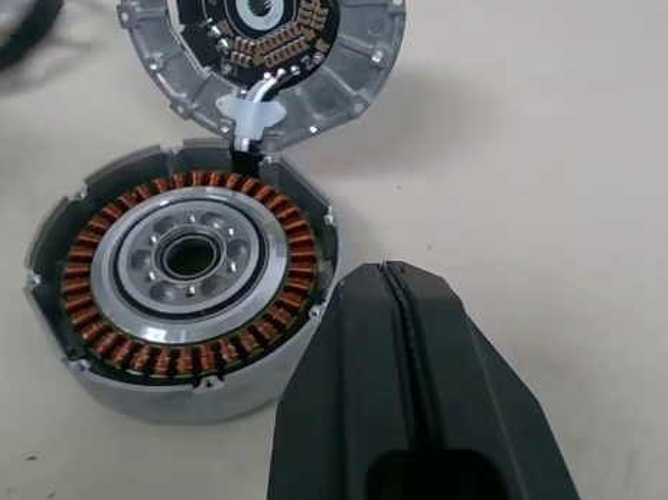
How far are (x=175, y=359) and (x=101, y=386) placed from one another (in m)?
0.02

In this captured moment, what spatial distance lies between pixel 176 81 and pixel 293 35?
0.04 metres

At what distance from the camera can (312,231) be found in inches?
7.32

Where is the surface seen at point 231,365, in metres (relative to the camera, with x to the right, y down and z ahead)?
(-0.028, 0.031, 0.158)

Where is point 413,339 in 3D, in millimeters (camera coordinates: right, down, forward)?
(10, 11, 73)

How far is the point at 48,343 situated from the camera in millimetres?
183

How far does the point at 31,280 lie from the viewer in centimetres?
16.2

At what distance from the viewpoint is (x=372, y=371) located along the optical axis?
67mm

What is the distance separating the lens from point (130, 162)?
0.19m

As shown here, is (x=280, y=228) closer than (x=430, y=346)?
No

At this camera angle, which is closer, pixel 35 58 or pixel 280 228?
pixel 280 228

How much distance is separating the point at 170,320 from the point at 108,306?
1.9 centimetres

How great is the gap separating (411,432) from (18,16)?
0.927 ft

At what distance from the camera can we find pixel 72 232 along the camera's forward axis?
181 millimetres

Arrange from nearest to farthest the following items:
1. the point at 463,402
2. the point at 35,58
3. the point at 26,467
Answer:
the point at 463,402
the point at 26,467
the point at 35,58

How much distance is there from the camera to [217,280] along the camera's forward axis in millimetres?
172

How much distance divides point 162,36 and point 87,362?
107 mm

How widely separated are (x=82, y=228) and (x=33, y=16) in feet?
0.48

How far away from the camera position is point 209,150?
0.20 meters

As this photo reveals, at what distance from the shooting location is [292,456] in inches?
2.50

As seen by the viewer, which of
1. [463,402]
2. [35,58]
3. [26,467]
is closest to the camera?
[463,402]

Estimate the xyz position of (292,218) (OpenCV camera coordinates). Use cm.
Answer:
(-1.4, -1.0, 18.7)

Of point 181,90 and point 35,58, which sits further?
point 35,58
